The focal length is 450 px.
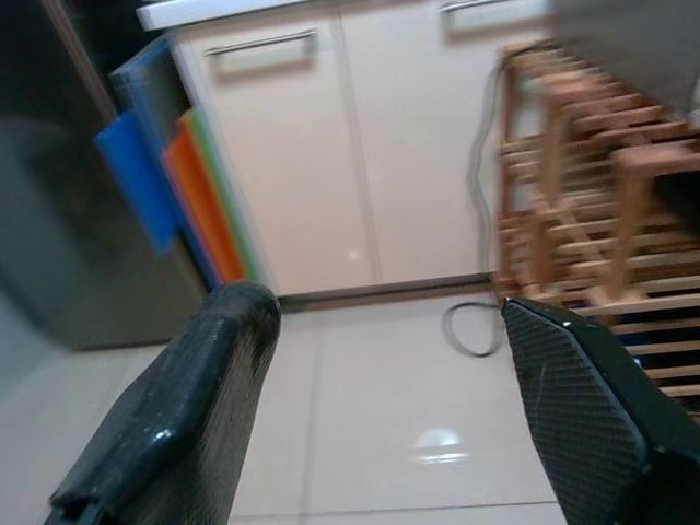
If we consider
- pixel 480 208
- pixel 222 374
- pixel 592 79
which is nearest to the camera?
pixel 222 374

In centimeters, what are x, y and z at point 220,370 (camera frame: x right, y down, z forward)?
(-2.0, 1.6, 6.7)

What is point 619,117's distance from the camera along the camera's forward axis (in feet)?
1.591

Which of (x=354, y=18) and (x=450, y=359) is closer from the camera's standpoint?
(x=354, y=18)

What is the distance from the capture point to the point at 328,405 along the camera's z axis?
39.00 inches

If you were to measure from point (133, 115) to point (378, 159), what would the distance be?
478mm

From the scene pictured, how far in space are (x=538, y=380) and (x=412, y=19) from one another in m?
0.829

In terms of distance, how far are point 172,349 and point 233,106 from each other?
0.894 m

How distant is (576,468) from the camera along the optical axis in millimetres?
71

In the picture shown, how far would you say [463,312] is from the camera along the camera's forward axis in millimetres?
1136

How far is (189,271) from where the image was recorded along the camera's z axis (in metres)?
1.067

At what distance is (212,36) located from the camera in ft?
2.621

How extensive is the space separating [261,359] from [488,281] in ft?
3.703

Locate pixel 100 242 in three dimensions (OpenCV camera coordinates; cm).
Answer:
(-58.7, -5.1, 102.8)

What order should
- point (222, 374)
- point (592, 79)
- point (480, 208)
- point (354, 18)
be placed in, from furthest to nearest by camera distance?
point (480, 208) > point (354, 18) > point (592, 79) > point (222, 374)

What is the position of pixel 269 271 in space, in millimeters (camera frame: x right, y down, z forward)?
(-210, 20, 1129)

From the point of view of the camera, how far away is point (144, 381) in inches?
2.54

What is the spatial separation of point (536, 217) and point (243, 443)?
0.698 meters

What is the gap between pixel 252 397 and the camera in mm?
86

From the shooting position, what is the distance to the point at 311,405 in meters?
0.998

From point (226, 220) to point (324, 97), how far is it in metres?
0.360

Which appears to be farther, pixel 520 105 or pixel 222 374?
pixel 520 105

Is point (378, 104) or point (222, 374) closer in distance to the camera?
point (222, 374)
